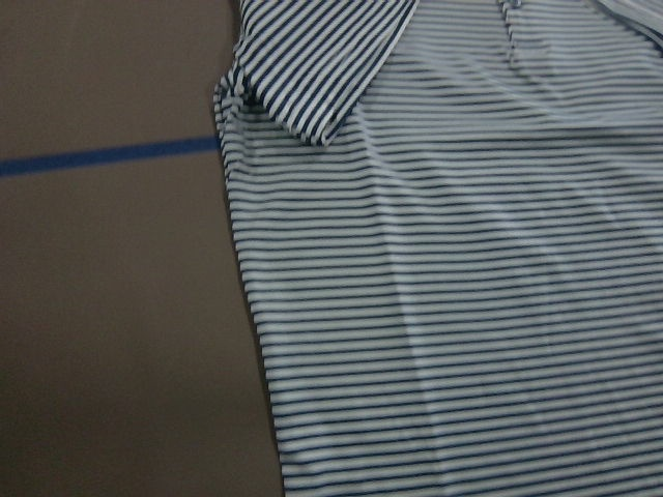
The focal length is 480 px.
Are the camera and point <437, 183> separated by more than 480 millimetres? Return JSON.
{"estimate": false}

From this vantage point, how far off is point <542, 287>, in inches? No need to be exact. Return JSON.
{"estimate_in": 13}

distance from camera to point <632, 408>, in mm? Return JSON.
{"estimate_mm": 305}

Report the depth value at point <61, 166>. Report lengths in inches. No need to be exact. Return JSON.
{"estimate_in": 11}

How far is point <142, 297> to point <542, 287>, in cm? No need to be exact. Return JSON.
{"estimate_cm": 26}

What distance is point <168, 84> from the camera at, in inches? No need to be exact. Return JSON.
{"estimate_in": 13}

